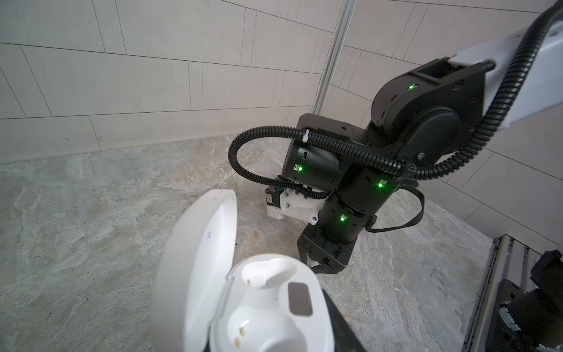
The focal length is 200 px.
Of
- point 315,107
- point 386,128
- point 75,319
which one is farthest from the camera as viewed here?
point 315,107

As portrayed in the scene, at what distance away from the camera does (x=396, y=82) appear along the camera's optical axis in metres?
0.193

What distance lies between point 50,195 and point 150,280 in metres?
0.250

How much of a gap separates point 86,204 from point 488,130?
0.534 m

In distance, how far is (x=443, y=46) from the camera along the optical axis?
550mm

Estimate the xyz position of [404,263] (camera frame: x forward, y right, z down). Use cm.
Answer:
(38.7, 25.9, 14.7)

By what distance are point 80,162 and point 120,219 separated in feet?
0.690

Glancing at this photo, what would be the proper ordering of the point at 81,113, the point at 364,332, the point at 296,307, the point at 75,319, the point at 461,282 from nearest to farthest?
the point at 296,307 < the point at 75,319 < the point at 364,332 < the point at 461,282 < the point at 81,113

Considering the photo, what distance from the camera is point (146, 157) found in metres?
0.466

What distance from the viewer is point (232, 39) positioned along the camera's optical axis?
1.836 ft

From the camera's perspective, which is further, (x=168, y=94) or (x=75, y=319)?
(x=168, y=94)

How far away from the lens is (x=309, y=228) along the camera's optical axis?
0.282 metres

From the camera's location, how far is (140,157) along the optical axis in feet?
1.511

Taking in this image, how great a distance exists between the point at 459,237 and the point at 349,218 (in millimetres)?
457

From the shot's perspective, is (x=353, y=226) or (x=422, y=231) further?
(x=422, y=231)

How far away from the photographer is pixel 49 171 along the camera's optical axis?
0.383 meters

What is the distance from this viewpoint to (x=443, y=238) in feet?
1.561

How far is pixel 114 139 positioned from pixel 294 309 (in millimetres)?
636

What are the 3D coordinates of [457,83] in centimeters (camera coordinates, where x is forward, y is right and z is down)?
(15.3, 14.3, -7.3)

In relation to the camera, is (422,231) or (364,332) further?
(422,231)

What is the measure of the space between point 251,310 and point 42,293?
0.331 meters

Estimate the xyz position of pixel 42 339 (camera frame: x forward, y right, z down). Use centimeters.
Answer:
(20.7, -24.5, 15.4)

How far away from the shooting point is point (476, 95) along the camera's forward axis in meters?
0.156
